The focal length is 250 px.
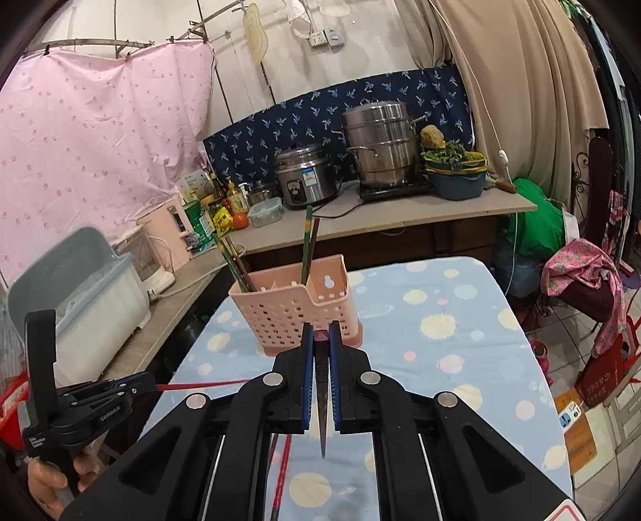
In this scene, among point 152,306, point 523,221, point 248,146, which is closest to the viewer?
point 152,306

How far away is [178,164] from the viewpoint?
1076 millimetres

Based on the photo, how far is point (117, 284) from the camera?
0.442 m

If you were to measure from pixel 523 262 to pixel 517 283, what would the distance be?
0.106 metres

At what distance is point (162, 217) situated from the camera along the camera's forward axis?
2.454 feet

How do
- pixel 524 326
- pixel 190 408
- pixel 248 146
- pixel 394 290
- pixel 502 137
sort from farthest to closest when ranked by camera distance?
pixel 248 146 > pixel 524 326 > pixel 502 137 > pixel 394 290 > pixel 190 408

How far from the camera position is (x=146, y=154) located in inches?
33.09

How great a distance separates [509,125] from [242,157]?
142.3 cm

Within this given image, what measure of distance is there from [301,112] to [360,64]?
17.35 inches

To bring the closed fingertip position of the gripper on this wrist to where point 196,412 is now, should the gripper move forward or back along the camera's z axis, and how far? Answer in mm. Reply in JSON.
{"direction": "back", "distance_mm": 71}

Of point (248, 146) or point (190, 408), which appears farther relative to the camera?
point (248, 146)

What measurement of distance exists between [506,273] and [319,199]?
0.905 metres

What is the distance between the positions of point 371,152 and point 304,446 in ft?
2.885

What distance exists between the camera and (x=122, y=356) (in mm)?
436

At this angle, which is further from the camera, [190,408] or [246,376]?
[246,376]

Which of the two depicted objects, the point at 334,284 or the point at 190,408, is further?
the point at 334,284

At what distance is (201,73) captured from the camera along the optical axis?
96.8 cm

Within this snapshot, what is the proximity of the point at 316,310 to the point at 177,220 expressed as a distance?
75.9 cm

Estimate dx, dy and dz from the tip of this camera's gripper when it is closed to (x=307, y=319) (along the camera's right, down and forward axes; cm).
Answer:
(-2.4, 4.0, 24.9)

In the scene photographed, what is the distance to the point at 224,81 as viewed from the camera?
1.086 metres

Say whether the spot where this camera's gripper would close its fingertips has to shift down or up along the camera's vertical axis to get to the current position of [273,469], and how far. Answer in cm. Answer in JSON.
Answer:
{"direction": "down", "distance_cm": 23.1}

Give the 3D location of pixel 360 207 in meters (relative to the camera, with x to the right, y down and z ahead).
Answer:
(0.144, -0.230, 0.902)

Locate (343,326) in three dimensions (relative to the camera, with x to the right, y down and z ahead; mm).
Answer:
(33, 90, 386)

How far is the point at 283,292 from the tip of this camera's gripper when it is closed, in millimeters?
232

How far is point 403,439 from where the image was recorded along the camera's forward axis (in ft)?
0.160

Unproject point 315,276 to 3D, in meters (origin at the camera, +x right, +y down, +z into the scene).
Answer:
(-0.012, 0.012, 0.407)

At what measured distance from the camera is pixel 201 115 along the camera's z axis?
1109 millimetres
